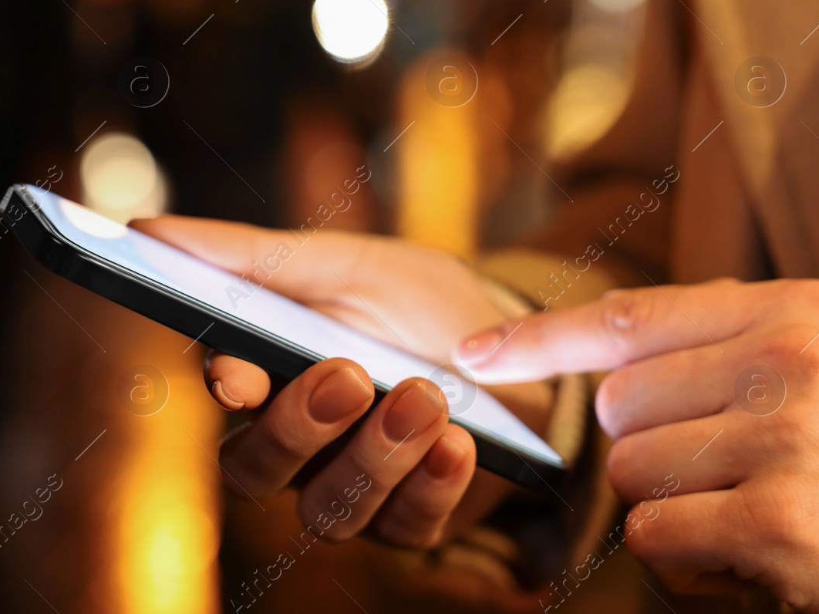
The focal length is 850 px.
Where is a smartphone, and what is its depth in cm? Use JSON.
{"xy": [254, 318], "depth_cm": 19.5}
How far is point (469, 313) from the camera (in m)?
0.290
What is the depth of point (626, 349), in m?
0.239
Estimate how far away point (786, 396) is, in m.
0.198
